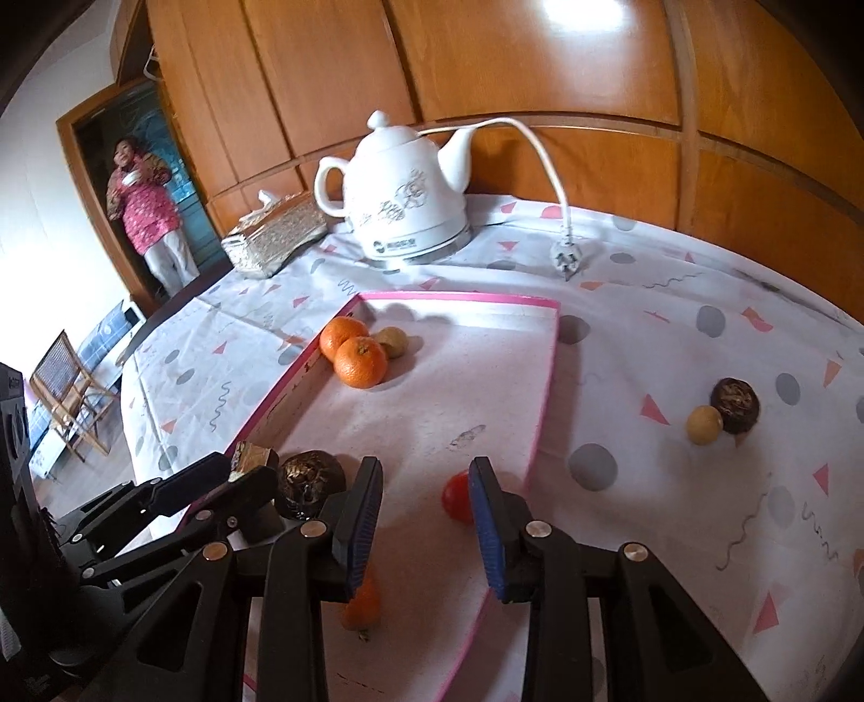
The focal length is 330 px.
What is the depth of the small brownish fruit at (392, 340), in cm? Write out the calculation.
Physical size ≈ 2.7 cm
Opposite edges: (382, 328), (404, 354)
Size in pixels = √((404 - 382)² + (354 - 328)²) = 34 px
Depth = focal length × physical size / size in pixels = 330 × 2.7 / 34 = 26.2 cm
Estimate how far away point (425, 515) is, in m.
0.170
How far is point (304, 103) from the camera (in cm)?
46.6
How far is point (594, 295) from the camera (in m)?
0.248
